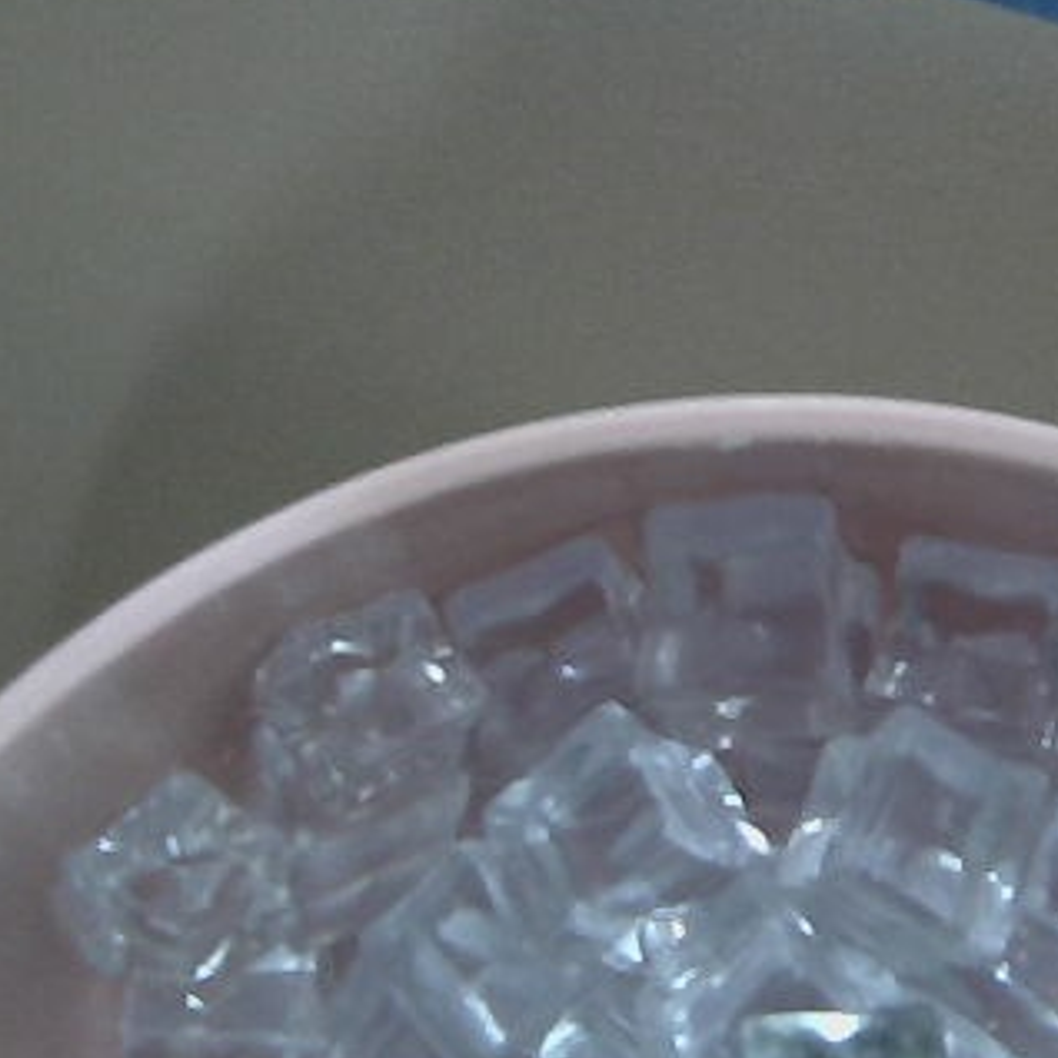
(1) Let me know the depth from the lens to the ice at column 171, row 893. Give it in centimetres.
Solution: 17.6 centimetres.
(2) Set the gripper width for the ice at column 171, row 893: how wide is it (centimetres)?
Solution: 2.4 centimetres.
